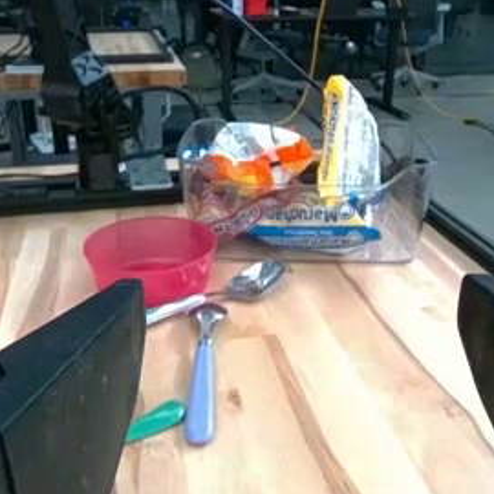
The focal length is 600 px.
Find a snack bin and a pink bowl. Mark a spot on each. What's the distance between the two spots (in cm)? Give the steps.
Snack bin: pixel (288, 224), depth ~ 60.1 cm
Pink bowl: pixel (158, 249), depth ~ 58.9 cm
Difference across the image ~ 13.1 cm
Depth difference = 60.1 - 58.9 = 1.2 cm
Total distance = sqrt(difference across the image**2 + depth difference**2) = sqrt(13.1**2 + 1.2**2) = 13.2 cm
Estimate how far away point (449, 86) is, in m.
5.108
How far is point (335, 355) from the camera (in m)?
0.457
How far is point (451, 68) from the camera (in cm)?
509.4
